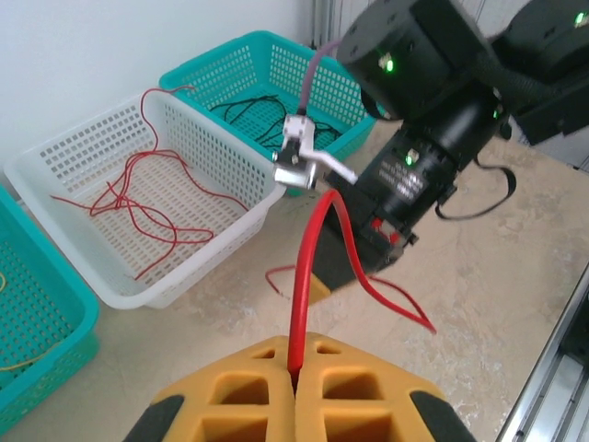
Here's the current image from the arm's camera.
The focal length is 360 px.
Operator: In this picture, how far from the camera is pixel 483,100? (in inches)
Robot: 9 in
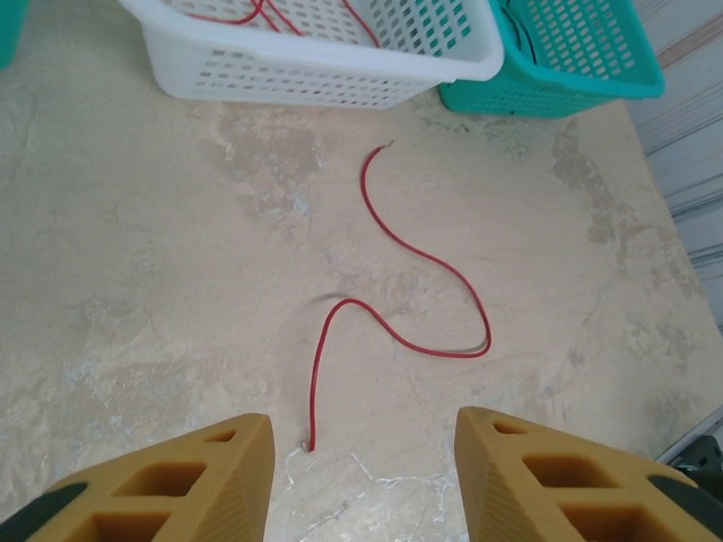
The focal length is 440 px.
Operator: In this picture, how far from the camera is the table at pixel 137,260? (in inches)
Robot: 10 in
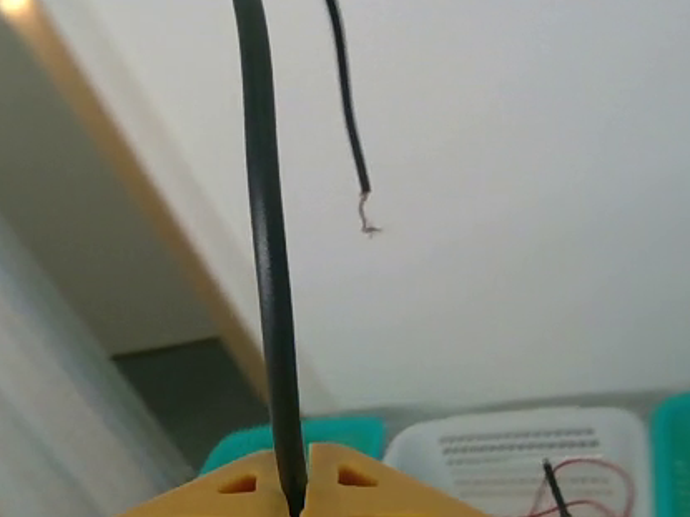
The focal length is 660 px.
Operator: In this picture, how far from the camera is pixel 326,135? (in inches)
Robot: 28 in
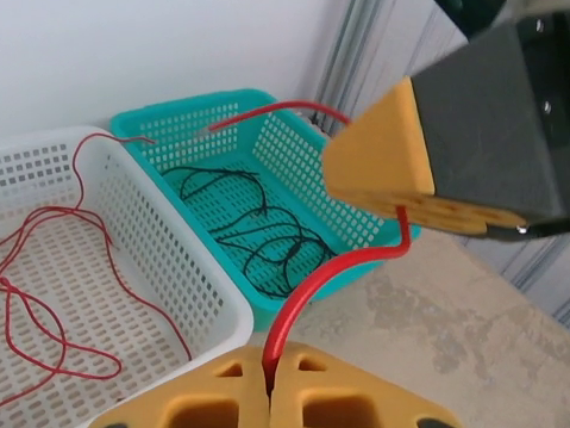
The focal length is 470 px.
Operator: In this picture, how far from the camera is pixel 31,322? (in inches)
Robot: 18 in
